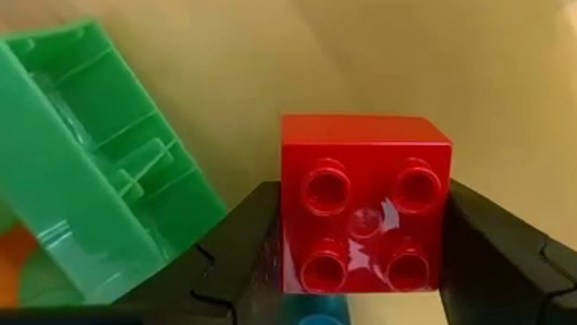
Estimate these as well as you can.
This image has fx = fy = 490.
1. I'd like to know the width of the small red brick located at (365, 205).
31 mm
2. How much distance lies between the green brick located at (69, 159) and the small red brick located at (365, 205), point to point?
53 mm
